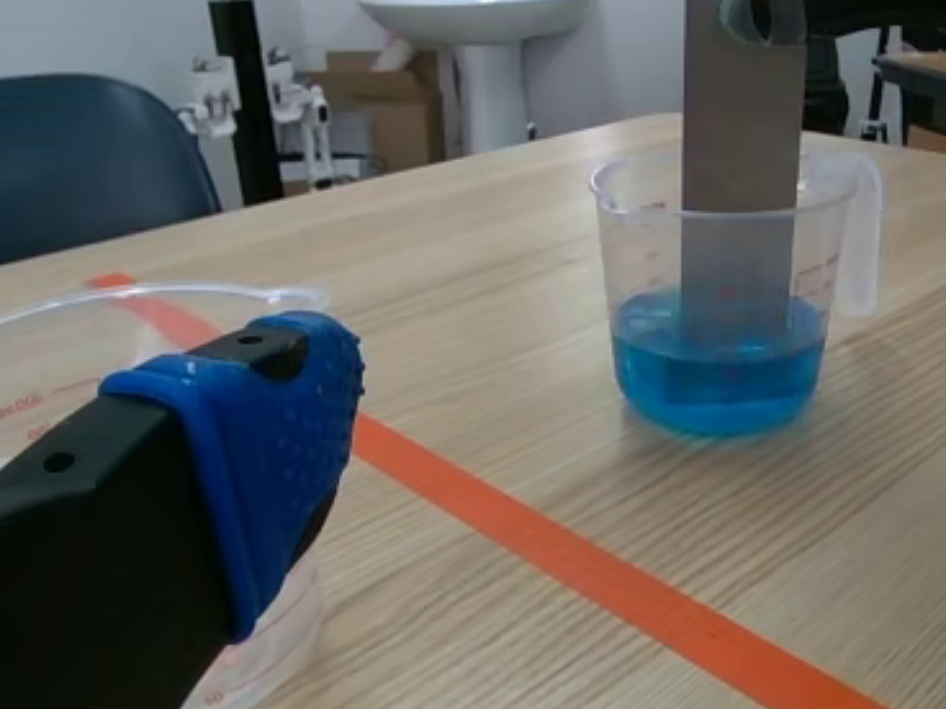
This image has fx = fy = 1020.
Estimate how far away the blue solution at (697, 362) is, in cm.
36.5
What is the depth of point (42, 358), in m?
0.252
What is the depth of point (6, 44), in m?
1.937
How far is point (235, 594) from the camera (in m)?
0.101
